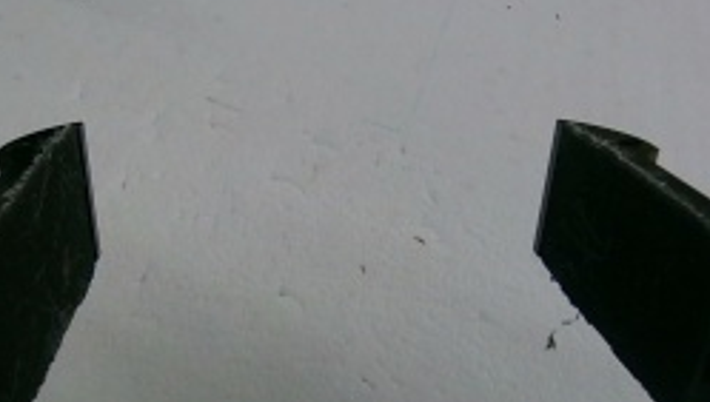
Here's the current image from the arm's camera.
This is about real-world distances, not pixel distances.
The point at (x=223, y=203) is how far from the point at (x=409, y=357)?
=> 6.6 centimetres.
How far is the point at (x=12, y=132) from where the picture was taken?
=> 18.1 centimetres.
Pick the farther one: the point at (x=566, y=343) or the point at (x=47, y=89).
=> The point at (x=47, y=89).
